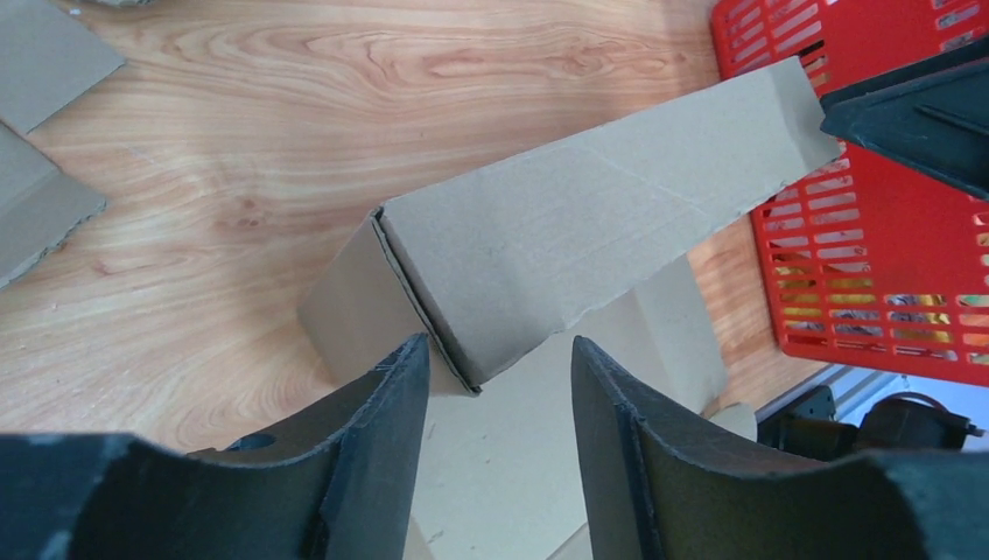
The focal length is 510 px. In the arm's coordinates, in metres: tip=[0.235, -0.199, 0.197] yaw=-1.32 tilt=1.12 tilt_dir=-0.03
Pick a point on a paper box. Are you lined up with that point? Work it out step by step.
Paper box: pixel (524, 256)
Where the gripper would land if it went straight down: (494, 344)
Offset right in the picture ≈ 0.011 m
Offset up in the picture ≈ 0.029 m
Picture right, in the arm's axes = (cos(yaw), sin(yaw)) = (cos(-1.32), sin(-1.32)) = (0.248, -0.969)
Picture up, in the arm's axes = (-sin(yaw), cos(yaw)) = (0.969, 0.248)
Move = offset right × picture right + offset up × picture up = 0.011 × (0.248, -0.969) + 0.029 × (0.969, 0.248) = (0.031, -0.003) m
Goal = tip + move = (0.235, -0.199) + (0.031, -0.003) = (0.266, -0.202) m
Length of the move = √(0.031² + (-0.003)²) = 0.031 m
Lined up (within 0.02 m)? 0.031 ≥ 0.02, so no
